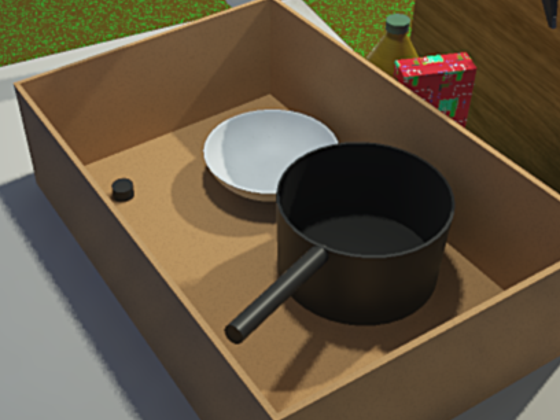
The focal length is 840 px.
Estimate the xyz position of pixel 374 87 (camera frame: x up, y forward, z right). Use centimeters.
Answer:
(15.6, 109.4, 11.8)

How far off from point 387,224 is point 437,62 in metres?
0.21

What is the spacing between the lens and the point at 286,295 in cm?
85.3

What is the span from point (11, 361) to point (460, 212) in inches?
21.97

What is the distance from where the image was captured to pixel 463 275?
1050 mm

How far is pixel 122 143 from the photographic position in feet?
3.98

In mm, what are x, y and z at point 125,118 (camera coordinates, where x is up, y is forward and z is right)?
(131, 1190, -220)

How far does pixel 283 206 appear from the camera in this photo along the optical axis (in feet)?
3.39

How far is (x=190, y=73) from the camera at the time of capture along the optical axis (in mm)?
1212

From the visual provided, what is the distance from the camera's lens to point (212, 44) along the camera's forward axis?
3.955 feet

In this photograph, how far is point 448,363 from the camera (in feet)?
2.67

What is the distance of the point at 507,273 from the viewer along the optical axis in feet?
3.33

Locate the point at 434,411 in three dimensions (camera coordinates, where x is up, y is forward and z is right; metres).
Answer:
(-0.200, 0.862, 0.152)

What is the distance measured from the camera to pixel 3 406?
0.89 m

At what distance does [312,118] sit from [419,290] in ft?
1.09
